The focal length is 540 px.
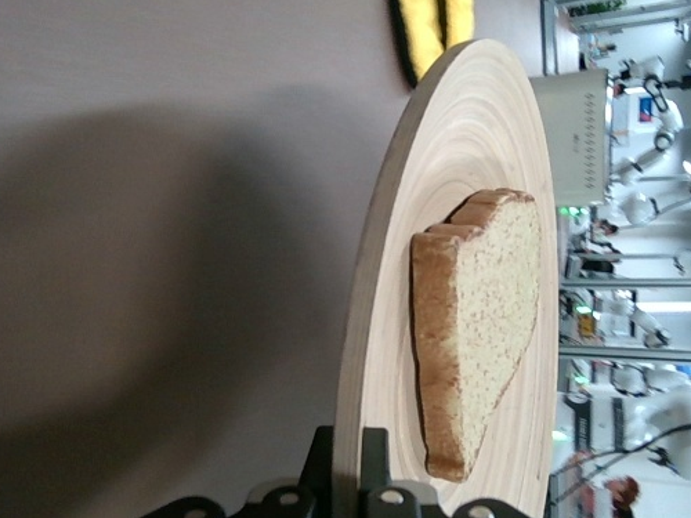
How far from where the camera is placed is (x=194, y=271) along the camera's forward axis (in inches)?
9.07

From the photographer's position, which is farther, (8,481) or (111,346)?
(111,346)

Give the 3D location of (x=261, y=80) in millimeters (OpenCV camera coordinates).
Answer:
(-42, -90, 277)

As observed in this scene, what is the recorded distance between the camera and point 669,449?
965mm

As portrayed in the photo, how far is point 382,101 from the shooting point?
424 millimetres

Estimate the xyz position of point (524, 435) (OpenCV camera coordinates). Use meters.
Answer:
(0.112, 0.111, 0.324)

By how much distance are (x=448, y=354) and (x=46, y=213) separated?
0.485 ft

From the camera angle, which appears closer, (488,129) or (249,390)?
(488,129)

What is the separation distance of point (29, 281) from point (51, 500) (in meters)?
0.069

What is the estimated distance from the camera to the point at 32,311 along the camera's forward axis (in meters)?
0.166

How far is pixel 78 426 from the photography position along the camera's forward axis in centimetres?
17.9

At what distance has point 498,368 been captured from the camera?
0.255m

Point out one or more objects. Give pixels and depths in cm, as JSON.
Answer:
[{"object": "bread", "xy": [474, 326], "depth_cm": 22.2}]

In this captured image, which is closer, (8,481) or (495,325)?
(8,481)

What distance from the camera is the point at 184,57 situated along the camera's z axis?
0.745 ft

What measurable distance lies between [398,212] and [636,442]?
3.666 feet

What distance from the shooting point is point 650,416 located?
40.58 inches

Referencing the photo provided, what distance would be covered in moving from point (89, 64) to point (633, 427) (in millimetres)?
1150
